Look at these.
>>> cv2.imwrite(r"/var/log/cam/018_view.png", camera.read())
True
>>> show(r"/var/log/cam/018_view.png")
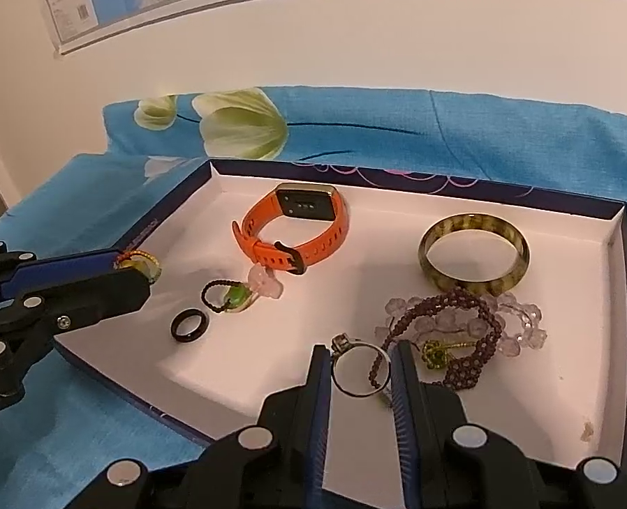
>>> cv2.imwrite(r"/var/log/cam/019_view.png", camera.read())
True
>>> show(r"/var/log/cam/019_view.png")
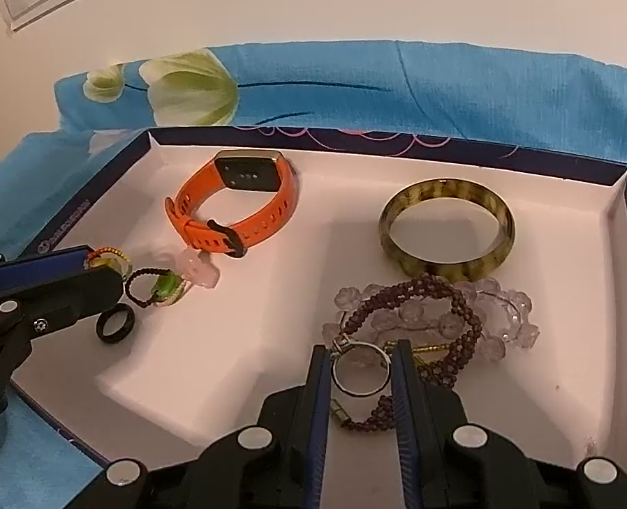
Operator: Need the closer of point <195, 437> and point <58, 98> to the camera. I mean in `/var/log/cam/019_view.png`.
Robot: Closer: point <195, 437>
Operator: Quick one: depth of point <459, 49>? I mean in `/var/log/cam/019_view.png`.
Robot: It's 244 millimetres away.
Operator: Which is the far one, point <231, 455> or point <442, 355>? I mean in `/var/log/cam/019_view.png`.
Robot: The more distant is point <442, 355>.
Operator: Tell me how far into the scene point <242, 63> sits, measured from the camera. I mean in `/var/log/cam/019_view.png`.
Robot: Roughly 321 millimetres.
